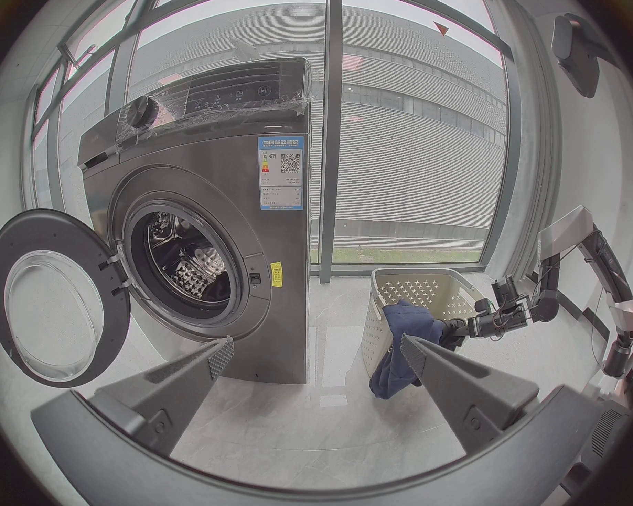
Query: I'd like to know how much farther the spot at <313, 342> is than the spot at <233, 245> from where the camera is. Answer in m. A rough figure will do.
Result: About 0.41 metres.
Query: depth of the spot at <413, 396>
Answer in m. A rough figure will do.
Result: About 0.48 metres.
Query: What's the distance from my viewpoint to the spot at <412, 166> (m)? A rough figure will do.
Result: About 0.96 metres.
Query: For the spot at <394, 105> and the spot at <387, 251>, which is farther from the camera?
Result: The spot at <387, 251>.
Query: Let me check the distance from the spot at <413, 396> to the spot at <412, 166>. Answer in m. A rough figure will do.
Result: About 1.17 metres.
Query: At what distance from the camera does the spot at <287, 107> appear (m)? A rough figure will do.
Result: About 0.19 metres.
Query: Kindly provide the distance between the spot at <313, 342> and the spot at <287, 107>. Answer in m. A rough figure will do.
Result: About 0.77 metres.
